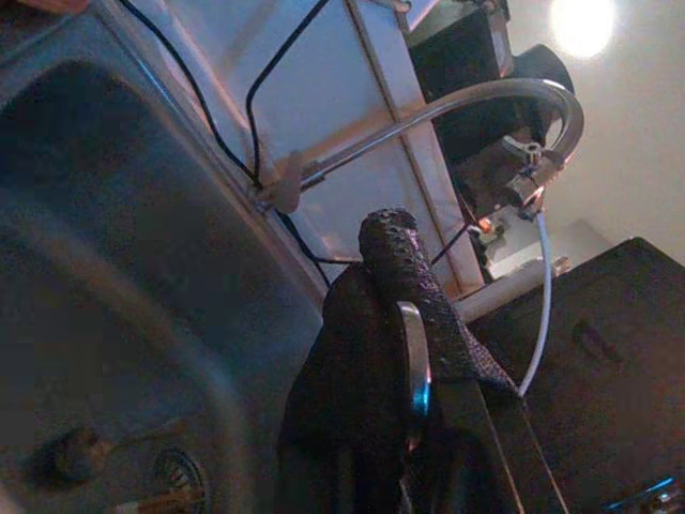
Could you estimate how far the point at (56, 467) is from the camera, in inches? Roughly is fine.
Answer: 13 in
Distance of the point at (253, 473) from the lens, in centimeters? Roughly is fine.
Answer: 51 cm
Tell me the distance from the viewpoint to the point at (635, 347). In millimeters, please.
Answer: 517 mm
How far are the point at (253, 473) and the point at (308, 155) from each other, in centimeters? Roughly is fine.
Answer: 39 cm
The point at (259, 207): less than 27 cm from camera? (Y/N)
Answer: N
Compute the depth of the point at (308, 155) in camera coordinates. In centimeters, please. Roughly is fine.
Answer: 53 cm
